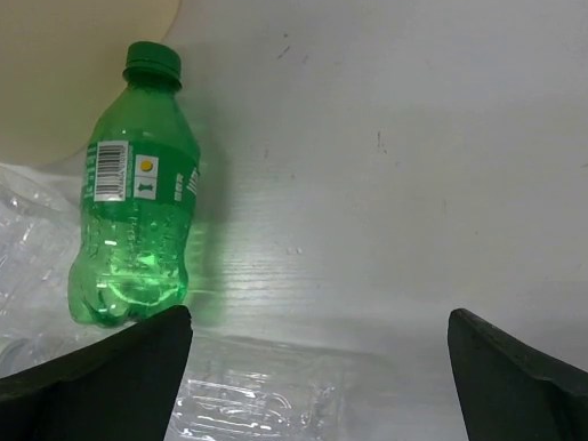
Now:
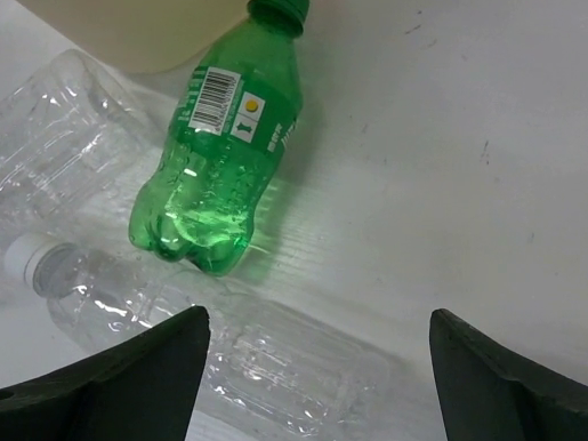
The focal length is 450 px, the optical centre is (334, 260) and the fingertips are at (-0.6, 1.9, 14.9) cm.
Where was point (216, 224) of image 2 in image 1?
[151, 281]
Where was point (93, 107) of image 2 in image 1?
[8, 209]
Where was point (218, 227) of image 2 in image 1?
[154, 283]
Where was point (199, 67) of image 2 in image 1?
[90, 145]
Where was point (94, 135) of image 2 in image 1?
[21, 233]
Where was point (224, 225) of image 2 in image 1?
[159, 280]
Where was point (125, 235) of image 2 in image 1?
[69, 316]
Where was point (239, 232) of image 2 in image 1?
[175, 282]
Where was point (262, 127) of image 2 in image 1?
[162, 181]
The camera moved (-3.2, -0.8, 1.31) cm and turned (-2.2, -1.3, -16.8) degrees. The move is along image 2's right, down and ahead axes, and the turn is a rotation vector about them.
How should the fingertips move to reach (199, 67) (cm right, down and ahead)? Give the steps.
In image 1: (90, 145)
Lens distortion: small
Without the rotation = (90, 145) rotated by (2.2, 1.3, 16.8) degrees = (146, 63)
Parallax in x = 146 - 199 = -53 px
Pixels from centre = 146 - 334 = -188 px
Depth = (focal length * move right - pixels from centre * move ahead) / parallax = (450 * (-3.2) - (-188) * 1.31) / (-53) = (-1440 - (-246.28)) / (-53) = -1193.72 / (-53) = 22.5 cm
Right of the camera = (x - centre x) * depth / focal length = (199 - 334) * 22.5 / 450 = -6.8 cm
Down from the camera = (y - centre y) * depth / focal length = (67 - 260) * 22.5 / 450 = -9.7 cm
Offset = (right, down, depth) - fingertips = (-6.8, -9.7, 22.5) - (-0.6, 1.9, 14.9) = (-6.2, -11.6, 7.6) cm
Between the fingers? no
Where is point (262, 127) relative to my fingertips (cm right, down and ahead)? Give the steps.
In image 1: (162, 181)
Lens distortion: small
Without the rotation = (162, 181) rotated by (2.2, 1.3, 16.8) degrees = (205, 119)
Parallax in x = 205 - 262 = -57 px
Pixels from centre = 205 - 334 = -129 px
Depth = (focal length * move right - pixels from centre * move ahead) / parallax = (450 * (-3.2) - (-129) * 1.31) / (-57) = (-1440 - (-168.99)) / (-57) = -1271.01 / (-57) = 22.3 cm
Right of the camera = (x - centre x) * depth / focal length = (262 - 334) * 22.3 / 450 = -3.6 cm
Down from the camera = (y - centre y) * depth / focal length = (127 - 260) * 22.3 / 450 = -6.6 cm
Offset = (right, down, depth) - fingertips = (-3.6, -6.6, 22.3) - (-0.6, 1.9, 14.9) = (-3.0, -8.5, 7.4) cm
Between the fingers? no
